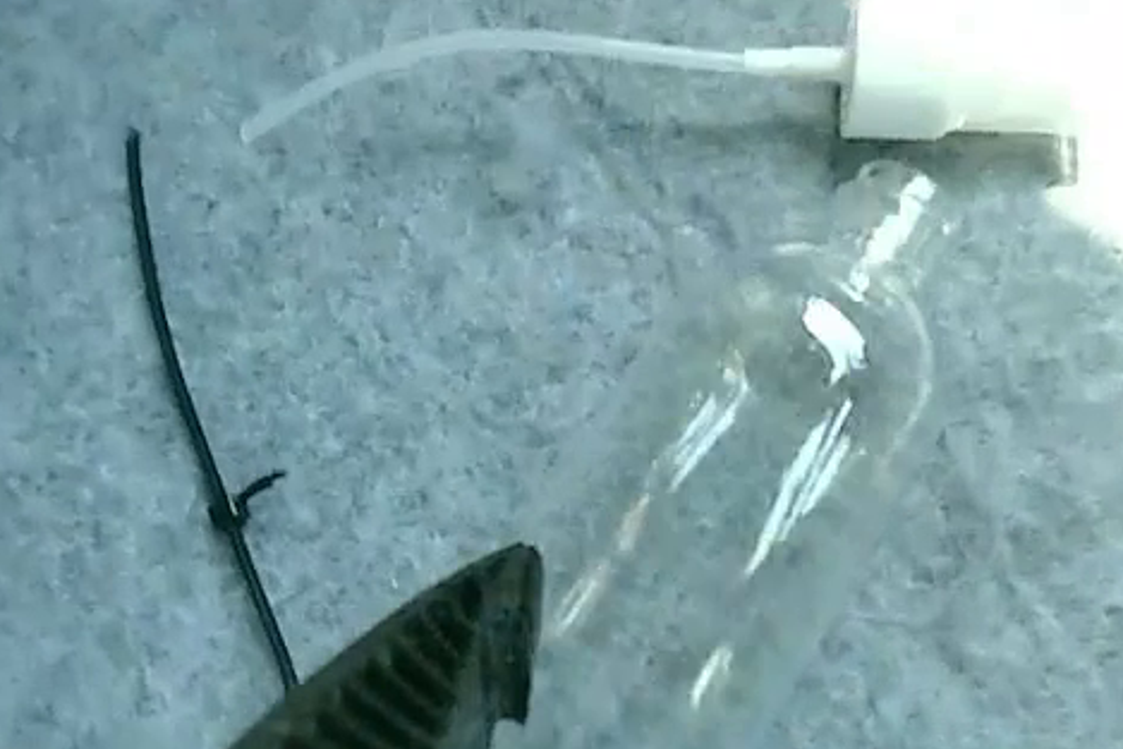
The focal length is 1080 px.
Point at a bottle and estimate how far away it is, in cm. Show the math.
Position in the image: (714, 508)
Edge pixels: (551, 477), (820, 637)
Size in the image = √((820 - 551)² + (637 - 477)²) = 313 px
Physical size ≈ 4.9 cm
Depth = focal length × physical size / size in the image = 1080 × 4.9 / 313 = 16.9 cm
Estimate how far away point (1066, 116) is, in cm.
17.8
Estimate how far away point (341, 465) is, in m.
0.178
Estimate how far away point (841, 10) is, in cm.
19.1
